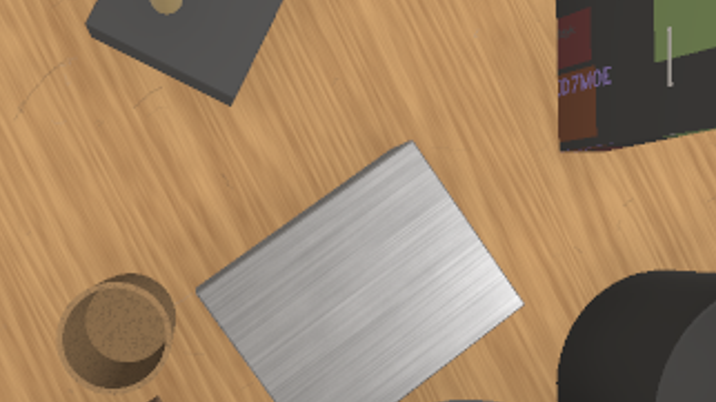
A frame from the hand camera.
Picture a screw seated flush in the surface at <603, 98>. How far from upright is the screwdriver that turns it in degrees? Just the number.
76
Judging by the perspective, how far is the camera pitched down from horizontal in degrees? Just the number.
78
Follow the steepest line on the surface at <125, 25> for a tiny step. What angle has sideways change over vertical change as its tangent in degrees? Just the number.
89
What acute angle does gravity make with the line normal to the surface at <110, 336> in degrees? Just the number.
0
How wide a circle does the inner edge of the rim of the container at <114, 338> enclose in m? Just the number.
0.035
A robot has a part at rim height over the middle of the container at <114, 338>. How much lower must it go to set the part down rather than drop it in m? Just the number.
0.059
